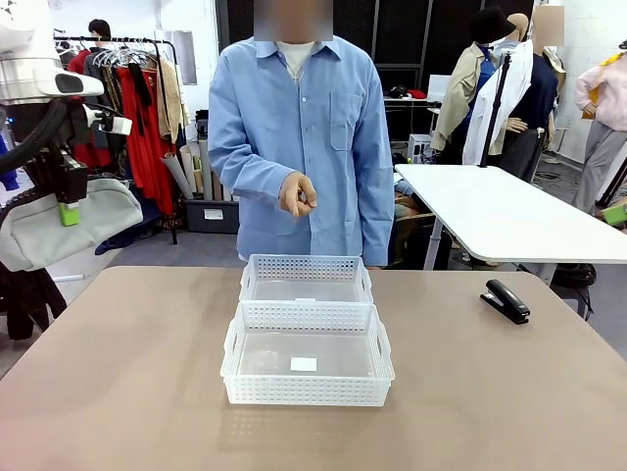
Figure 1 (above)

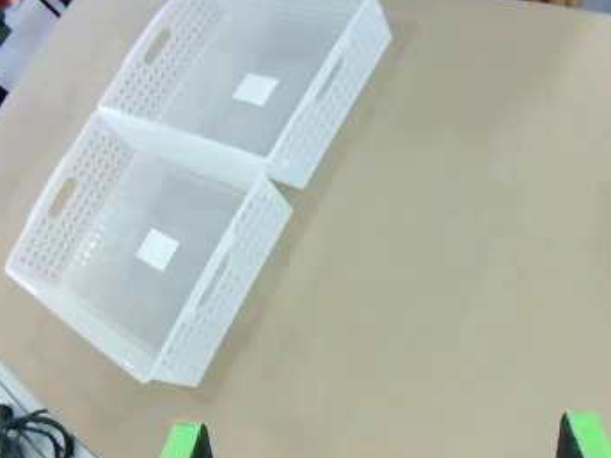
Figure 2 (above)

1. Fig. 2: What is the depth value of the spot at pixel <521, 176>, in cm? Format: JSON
{"answer_cm": 51.6}
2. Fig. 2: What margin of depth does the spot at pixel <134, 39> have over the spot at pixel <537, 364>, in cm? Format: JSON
{"answer_cm": 44.8}
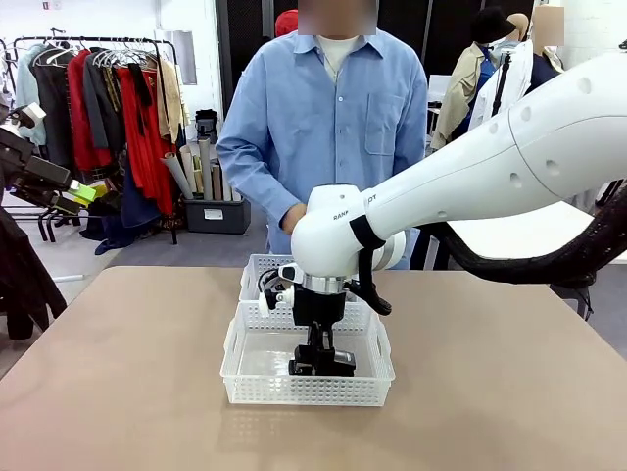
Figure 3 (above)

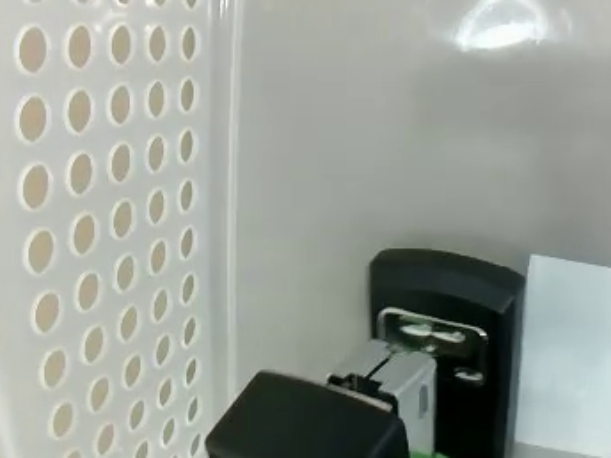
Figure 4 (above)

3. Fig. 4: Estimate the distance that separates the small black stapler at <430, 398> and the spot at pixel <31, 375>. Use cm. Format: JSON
{"answer_cm": 7.9}
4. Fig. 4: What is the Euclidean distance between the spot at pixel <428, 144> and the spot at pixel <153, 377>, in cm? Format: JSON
{"answer_cm": 8.6}
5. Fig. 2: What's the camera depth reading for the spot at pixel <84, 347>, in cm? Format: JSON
{"answer_cm": 68.1}
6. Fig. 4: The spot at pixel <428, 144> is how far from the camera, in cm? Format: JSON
{"answer_cm": 14.2}
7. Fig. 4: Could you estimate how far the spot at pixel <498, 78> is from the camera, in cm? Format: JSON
{"answer_cm": 13.2}
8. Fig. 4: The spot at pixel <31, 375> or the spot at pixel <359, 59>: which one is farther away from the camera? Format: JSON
{"answer": "spot at pixel <359, 59>"}
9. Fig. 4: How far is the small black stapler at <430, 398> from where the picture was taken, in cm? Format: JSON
{"answer_cm": 12.4}
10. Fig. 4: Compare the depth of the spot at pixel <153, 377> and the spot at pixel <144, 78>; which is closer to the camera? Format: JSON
{"answer": "spot at pixel <144, 78>"}
